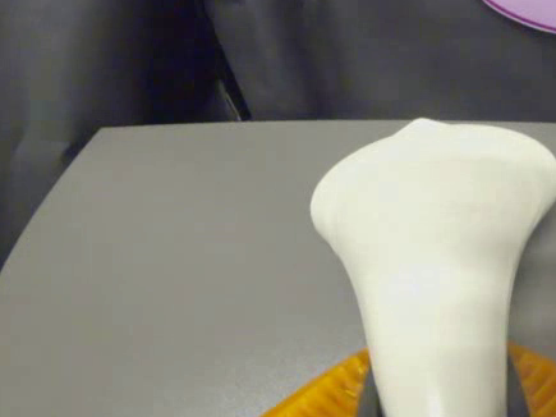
**Which is nearer to the camera, would you say: the spot at pixel 354,27 or the grey tabletop at 159,274? Return JSON.**
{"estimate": "grey tabletop at 159,274"}

**camera to the spot at pixel 313,62 distance pls
Answer in inches. Return JSON.**
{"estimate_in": 20.0}

**Figure out whether the spot at pixel 303,40 or the spot at pixel 536,289 is nearer the camera. Return JSON.**
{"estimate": "spot at pixel 536,289"}

**Please verify whether the lens is less than 5.9 inches from the spot at pixel 187,360. Return JSON.**
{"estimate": false}

**Camera distance of the spot at pixel 405,97? Answer in inches. Return JSON.**
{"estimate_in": 20.8}

**Let me check the distance from the grey tabletop at 159,274 to the spot at pixel 303,40. Answer in inches. Return JSON.**
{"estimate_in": 14.5}

**depth of the spot at pixel 257,4
Answer in inches. Return JSON.**
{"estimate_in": 17.5}

